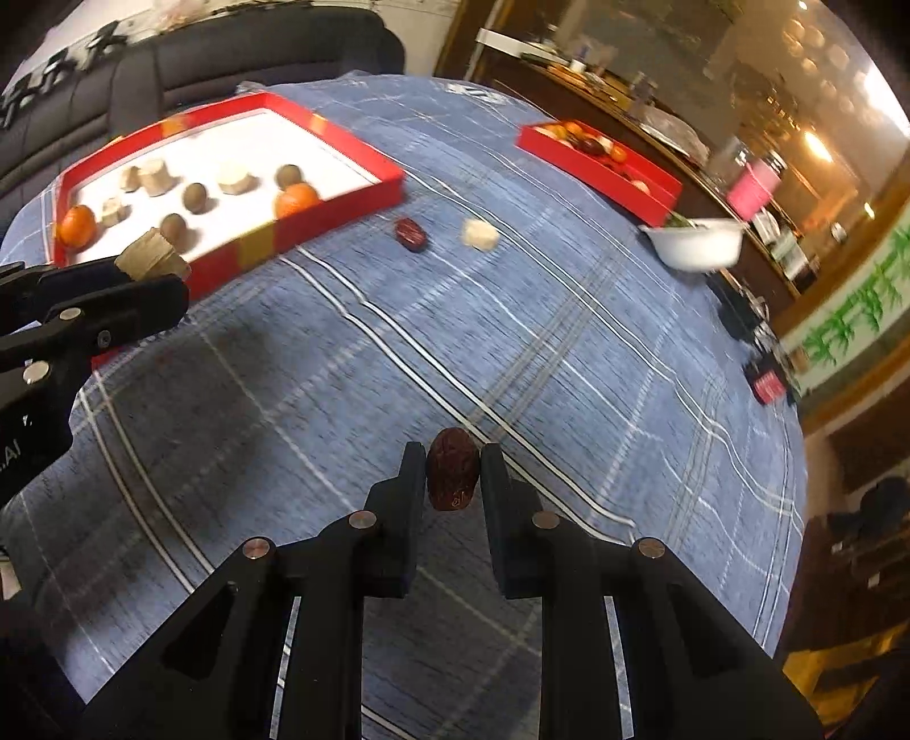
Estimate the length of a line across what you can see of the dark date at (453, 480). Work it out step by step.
True size ≈ 3.1 cm
Endpoints: (453, 427), (453, 511)
Size in pixels = 511 - 427 = 84 px
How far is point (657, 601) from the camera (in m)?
0.049
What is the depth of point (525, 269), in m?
0.260
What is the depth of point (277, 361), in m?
0.162
